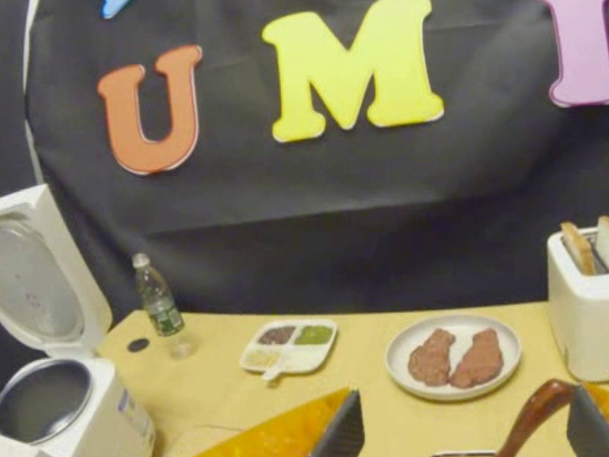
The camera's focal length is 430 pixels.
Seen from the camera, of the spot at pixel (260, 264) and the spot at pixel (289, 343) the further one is the spot at pixel (260, 264).
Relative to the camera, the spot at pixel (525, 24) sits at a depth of twenty-five inches.
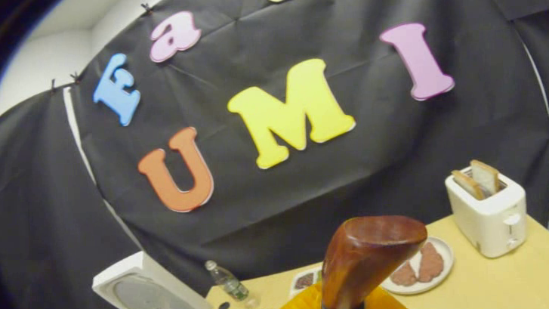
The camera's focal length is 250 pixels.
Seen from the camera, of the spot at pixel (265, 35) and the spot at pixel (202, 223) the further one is the spot at pixel (202, 223).
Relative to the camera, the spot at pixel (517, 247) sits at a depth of eleven inches.
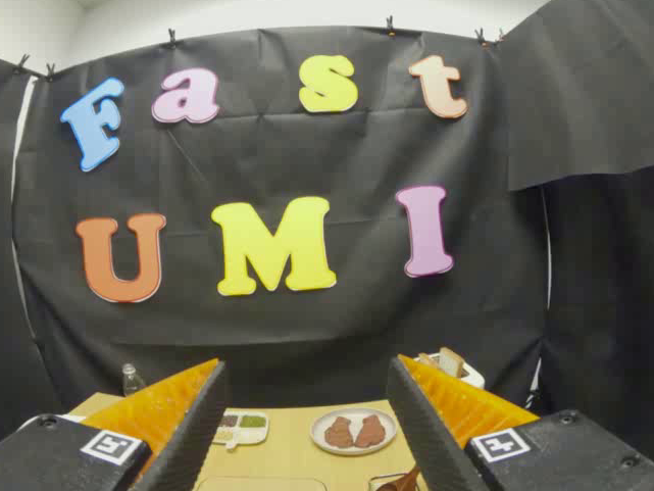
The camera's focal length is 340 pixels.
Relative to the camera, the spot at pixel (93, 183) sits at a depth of thirty-three inches.
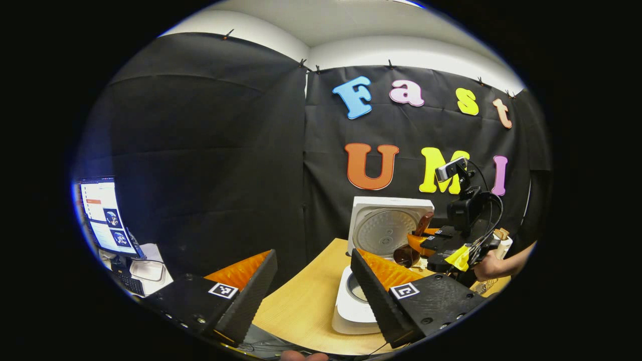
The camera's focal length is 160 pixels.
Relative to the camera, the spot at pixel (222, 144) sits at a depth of twenty-two inches.
